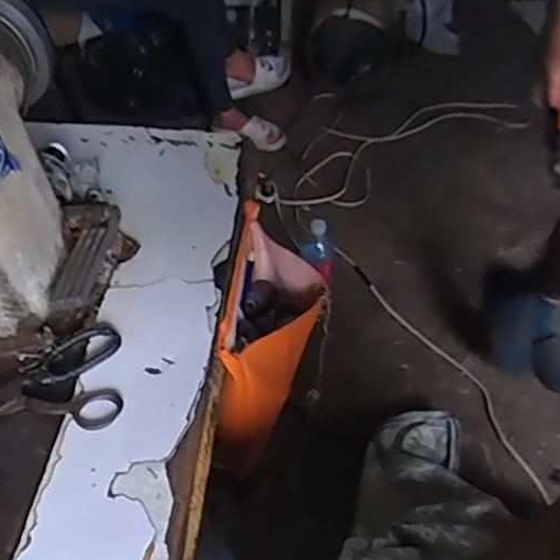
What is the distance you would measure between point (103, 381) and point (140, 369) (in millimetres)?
29

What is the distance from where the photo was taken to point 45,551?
0.377m

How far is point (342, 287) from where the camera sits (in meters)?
1.615

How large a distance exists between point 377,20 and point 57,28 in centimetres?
99.9

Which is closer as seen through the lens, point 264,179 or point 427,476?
point 427,476

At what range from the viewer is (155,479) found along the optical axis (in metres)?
0.416

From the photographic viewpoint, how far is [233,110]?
2059 millimetres

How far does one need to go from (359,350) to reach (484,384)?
0.291 meters

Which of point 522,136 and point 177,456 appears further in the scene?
point 522,136

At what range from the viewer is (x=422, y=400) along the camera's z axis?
53.40 inches

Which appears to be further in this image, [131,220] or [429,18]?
[429,18]

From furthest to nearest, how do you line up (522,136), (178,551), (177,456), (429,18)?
(429,18) > (522,136) > (177,456) > (178,551)

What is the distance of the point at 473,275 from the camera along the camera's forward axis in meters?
1.753

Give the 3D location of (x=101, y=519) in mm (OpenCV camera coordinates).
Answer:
(-115, 154, 393)

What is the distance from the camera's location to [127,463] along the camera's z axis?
42.3 cm

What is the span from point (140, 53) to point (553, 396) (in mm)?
1640

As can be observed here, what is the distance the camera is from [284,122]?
83.64 inches

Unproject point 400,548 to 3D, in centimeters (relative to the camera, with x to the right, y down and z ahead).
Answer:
(20.0, 44.7, 102.7)

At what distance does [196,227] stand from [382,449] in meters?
0.803

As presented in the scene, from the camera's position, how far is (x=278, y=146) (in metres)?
2.038

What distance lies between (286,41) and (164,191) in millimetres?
1921

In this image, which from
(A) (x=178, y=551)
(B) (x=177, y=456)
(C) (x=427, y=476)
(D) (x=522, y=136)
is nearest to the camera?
(A) (x=178, y=551)

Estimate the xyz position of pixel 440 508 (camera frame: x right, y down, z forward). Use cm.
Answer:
(29.1, 41.5, 112.4)
